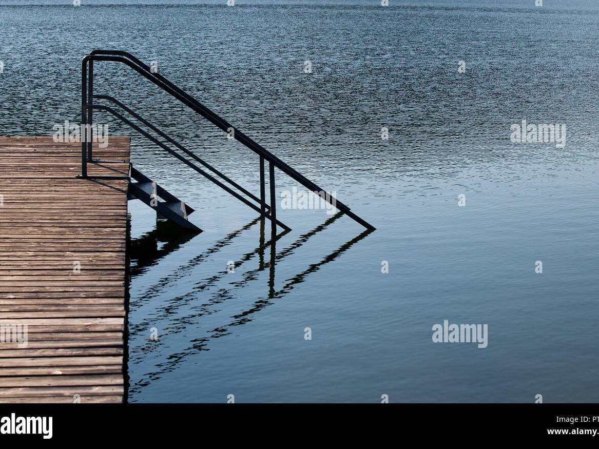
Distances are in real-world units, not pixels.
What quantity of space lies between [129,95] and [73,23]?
30062mm

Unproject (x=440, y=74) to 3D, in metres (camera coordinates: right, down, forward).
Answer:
(6.40, -6.82, 36.15)

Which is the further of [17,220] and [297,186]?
[297,186]

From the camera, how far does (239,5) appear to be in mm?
75381

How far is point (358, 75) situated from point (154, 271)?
79.2 ft

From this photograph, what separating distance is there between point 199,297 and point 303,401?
3458 millimetres

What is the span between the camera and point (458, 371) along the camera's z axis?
9.23 m

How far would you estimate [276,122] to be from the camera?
81.2ft

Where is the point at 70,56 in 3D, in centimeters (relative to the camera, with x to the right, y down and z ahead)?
(-1154, -847, 4016)

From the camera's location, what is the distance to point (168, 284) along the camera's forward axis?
12070mm

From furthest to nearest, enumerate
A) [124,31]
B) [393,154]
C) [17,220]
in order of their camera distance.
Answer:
1. [124,31]
2. [393,154]
3. [17,220]

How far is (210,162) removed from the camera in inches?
752

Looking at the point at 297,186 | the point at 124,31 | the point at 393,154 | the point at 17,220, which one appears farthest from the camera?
the point at 124,31

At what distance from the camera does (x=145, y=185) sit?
47.5 feet

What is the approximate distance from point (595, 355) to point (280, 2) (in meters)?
72.2

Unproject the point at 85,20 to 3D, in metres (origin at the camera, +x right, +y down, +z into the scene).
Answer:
(-15.66, -14.91, 58.43)

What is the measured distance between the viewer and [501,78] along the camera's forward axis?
35.3 metres

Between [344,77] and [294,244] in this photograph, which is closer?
[294,244]

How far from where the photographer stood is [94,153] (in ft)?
49.1

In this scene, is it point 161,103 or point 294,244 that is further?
point 161,103

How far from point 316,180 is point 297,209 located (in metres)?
1.69

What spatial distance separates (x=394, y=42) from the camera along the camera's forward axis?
48719 mm
